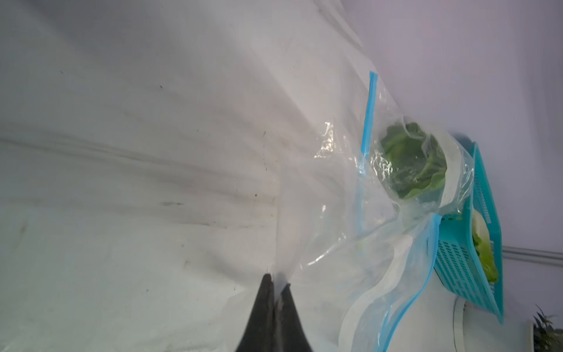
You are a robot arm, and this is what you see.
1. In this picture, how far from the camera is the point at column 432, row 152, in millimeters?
311 millimeters
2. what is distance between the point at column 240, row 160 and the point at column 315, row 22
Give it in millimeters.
251 millimeters
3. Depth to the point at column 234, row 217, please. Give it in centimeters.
20 centimeters
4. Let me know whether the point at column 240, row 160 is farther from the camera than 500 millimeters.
Nope
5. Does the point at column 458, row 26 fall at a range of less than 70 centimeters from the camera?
Yep
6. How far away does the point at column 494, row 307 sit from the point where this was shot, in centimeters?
44 centimeters
